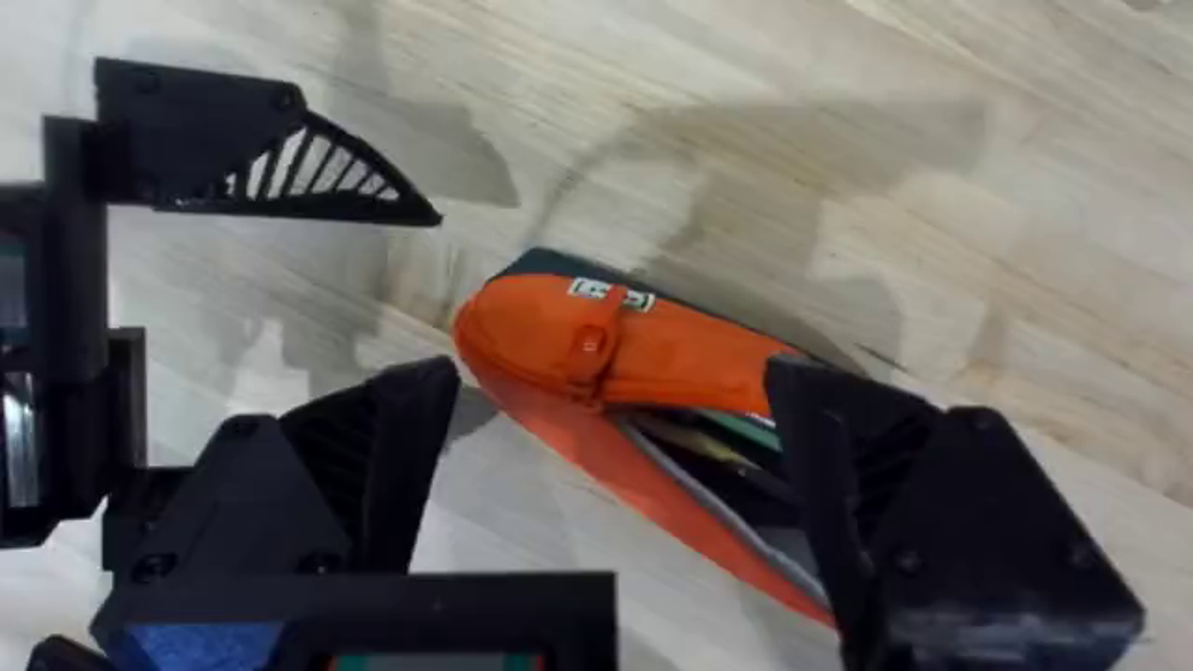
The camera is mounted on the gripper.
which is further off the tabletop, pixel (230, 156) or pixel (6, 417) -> pixel (6, 417)
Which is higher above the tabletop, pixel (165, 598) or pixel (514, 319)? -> pixel (165, 598)
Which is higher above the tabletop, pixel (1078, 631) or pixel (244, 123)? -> pixel (1078, 631)
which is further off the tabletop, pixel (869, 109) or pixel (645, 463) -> pixel (645, 463)
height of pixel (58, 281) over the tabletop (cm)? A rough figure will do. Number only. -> 18
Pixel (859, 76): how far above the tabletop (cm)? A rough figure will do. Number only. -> 0
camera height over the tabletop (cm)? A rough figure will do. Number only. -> 34
